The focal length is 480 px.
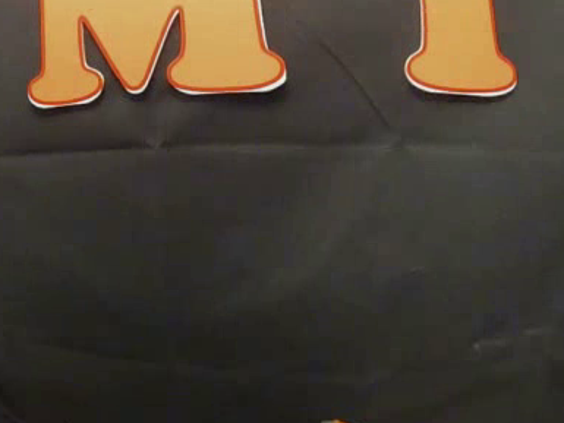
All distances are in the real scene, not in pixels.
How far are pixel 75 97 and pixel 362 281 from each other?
518 millimetres

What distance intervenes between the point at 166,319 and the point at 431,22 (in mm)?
638

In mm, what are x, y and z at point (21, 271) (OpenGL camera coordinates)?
(-450, -115, -740)

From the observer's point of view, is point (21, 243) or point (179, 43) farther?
point (21, 243)

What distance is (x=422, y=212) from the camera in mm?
640

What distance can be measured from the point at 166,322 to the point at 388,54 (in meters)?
0.56

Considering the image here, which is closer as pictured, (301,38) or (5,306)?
(301,38)

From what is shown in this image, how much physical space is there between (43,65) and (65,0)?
0.12m

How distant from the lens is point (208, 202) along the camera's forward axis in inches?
26.17

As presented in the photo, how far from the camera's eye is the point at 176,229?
680 millimetres

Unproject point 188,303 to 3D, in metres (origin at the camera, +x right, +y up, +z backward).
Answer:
(-0.141, -0.161, -0.708)

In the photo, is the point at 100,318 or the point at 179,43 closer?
the point at 179,43

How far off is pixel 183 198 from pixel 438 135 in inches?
14.42

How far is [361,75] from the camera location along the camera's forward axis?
606 mm

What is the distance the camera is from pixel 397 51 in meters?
0.59

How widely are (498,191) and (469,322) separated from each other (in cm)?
22.8

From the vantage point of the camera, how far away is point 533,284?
65.3 cm

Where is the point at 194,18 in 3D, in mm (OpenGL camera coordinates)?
(-109, 305, -600)

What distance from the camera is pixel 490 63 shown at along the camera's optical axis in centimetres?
58.7

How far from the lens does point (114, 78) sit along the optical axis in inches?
24.93

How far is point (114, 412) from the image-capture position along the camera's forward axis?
796 millimetres
